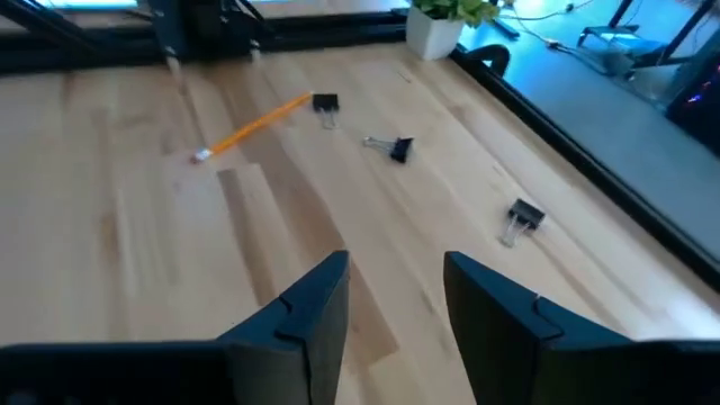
1. remaining end effector advance to the orange pencil @ (250, 126)? I need it in cm. Number only.
32.7
2. Please say whether the orange pencil @ (250, 126) lies to the right of the robot's hand. Write 1 for yes and 0 for no.
0
